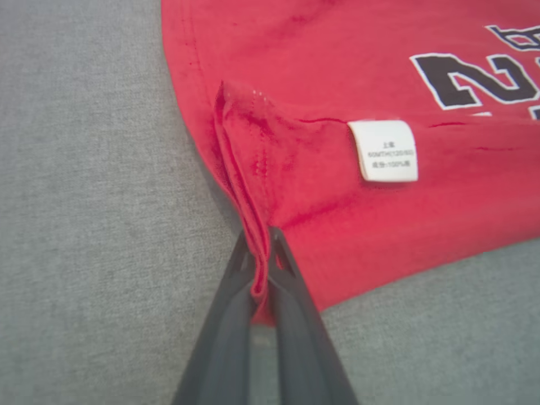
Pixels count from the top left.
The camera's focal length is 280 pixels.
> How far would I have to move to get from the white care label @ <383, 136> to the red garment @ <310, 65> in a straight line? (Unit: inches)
2.6 inches.
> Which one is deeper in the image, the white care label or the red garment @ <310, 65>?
The red garment.
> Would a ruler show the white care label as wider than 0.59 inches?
Yes.
